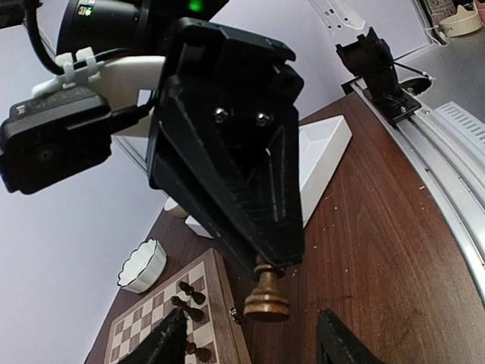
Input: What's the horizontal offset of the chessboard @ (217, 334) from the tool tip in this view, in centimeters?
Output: It comes to 3.9 centimeters to the left.
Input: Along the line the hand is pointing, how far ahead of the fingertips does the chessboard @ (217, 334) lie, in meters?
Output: Looks like 0.106 meters.
